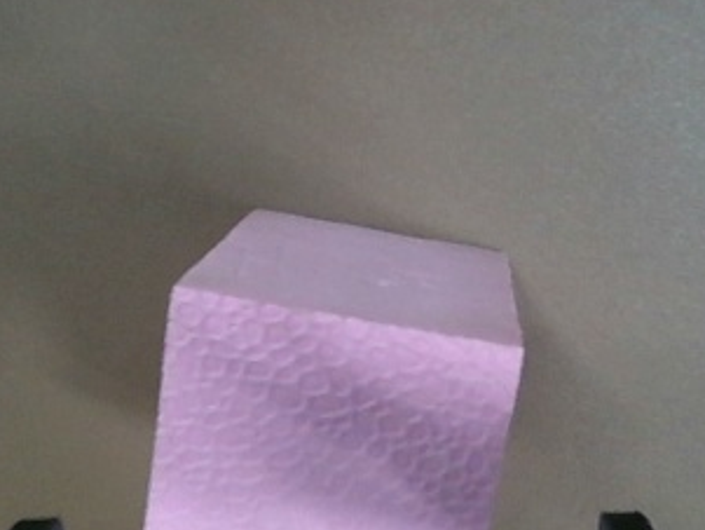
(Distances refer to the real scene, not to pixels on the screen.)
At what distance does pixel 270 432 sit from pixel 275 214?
2.64 inches

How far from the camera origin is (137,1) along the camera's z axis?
8.07 inches

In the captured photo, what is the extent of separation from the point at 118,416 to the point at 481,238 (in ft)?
0.33

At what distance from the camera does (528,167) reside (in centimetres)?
20.2

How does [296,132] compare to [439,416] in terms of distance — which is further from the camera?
[296,132]

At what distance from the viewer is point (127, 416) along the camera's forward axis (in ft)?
0.75

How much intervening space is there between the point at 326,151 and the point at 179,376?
0.07 metres

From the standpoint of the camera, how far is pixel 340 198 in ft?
0.69

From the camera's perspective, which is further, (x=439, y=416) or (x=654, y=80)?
(x=654, y=80)

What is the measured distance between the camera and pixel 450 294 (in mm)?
172

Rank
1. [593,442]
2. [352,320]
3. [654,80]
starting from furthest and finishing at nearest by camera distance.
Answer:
[593,442] → [654,80] → [352,320]

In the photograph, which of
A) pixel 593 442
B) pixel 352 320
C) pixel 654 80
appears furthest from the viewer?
pixel 593 442

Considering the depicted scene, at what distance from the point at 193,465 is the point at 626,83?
0.12 meters

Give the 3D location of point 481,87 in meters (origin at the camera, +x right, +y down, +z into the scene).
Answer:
(0.029, -0.039, 0.199)

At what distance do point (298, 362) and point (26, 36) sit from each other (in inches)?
4.40

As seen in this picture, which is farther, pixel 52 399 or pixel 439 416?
pixel 52 399

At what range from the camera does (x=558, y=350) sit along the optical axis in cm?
21.1

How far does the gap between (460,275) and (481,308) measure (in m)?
0.02

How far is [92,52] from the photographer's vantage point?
0.21 m

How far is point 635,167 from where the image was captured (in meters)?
0.20

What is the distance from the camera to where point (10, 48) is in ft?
0.69

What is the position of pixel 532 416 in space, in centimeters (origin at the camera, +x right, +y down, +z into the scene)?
(4.3, 3.5, 21.5)

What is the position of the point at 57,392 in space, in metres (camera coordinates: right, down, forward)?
(-0.073, 0.031, 0.230)
